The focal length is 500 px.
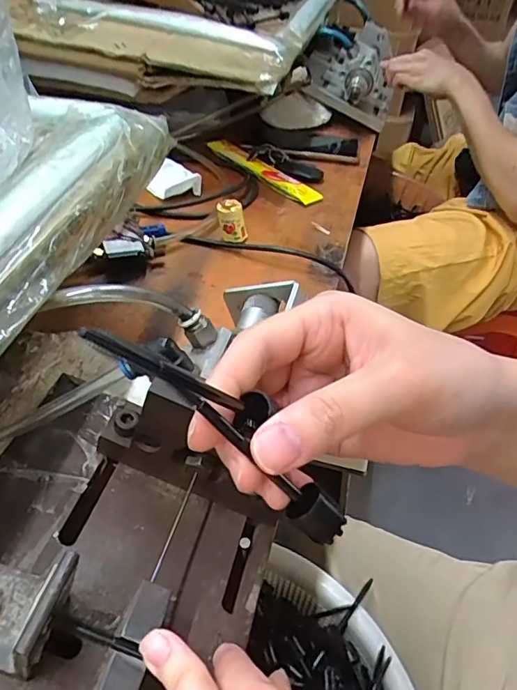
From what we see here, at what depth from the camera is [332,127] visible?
779mm

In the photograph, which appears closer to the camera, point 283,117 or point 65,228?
point 65,228

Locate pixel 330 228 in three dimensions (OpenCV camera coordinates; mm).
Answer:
(81, -130, 562)

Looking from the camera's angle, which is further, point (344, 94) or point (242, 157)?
point (344, 94)

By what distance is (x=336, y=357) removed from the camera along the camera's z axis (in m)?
0.197

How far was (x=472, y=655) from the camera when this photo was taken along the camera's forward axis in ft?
1.236

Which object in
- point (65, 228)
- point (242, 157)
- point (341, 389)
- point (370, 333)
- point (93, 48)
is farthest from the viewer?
point (242, 157)

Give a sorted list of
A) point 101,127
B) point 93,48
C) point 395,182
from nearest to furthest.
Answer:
point 101,127 → point 93,48 → point 395,182

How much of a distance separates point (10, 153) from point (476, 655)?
1.499 feet

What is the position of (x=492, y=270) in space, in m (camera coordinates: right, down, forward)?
(0.348, -0.111, 0.748)

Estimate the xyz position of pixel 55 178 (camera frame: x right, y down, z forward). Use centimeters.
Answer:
(-11.1, -9.1, 27.5)

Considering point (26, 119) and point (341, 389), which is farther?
point (26, 119)

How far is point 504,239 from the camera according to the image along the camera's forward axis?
73.2 centimetres

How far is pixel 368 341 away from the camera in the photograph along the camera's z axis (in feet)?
0.626

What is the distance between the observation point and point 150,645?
0.190 meters

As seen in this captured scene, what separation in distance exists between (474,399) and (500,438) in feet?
0.143

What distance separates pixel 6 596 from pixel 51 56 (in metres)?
0.621

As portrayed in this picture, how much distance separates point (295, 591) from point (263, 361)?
36.4 cm

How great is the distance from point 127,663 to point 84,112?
337 millimetres

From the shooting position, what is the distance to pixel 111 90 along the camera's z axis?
63.4 centimetres

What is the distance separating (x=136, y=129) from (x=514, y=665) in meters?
0.463

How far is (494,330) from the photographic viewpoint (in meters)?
0.955

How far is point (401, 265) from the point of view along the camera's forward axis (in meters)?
0.692
